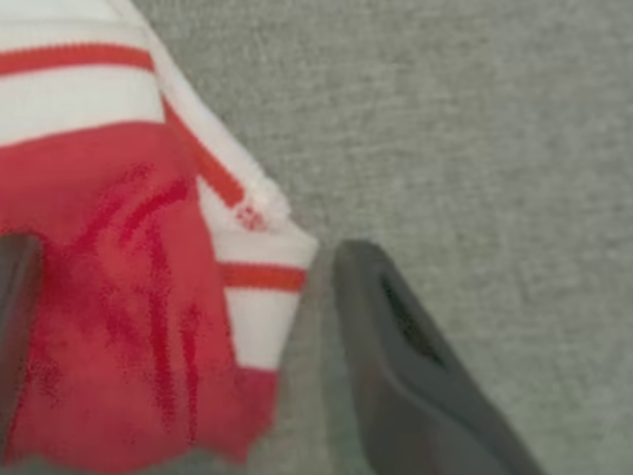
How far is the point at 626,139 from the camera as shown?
0.124 m

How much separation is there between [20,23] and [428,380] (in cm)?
7.6

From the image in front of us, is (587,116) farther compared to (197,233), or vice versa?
(587,116)

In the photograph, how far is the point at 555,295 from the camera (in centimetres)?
11.4

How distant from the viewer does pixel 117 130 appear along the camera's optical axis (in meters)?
0.102

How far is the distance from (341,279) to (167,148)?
30mm

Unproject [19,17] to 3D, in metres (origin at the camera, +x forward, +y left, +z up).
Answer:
(0.107, 0.045, 0.033)

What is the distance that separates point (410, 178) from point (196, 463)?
0.170 ft

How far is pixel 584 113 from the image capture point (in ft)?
0.408

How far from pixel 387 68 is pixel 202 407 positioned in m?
0.061

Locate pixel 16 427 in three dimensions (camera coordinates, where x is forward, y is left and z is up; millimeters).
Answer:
(95, 39, -25)

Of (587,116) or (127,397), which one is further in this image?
(587,116)

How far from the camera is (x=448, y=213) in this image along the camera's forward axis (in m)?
0.115

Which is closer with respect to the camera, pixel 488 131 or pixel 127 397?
pixel 127 397

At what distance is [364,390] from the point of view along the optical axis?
0.089m

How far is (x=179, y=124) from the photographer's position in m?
0.108

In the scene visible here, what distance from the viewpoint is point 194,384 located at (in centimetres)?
9.5

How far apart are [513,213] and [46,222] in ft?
0.223

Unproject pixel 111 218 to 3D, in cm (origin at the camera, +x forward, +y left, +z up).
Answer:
(9.9, 2.8, 0.3)

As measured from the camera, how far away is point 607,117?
0.124 metres

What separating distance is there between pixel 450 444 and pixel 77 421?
0.157ft
